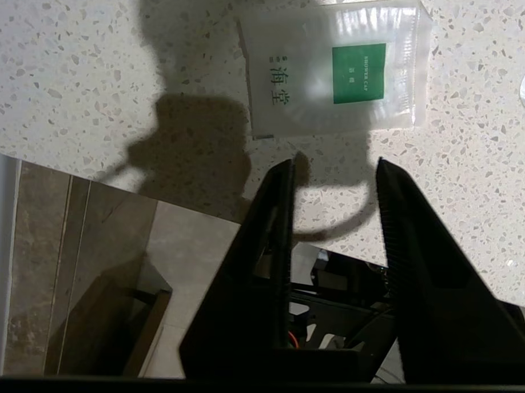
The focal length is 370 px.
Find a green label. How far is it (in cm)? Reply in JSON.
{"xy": [358, 60], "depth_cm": 19.4}
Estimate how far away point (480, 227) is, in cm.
25.0
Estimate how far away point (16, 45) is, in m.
0.190
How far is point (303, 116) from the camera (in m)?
0.204
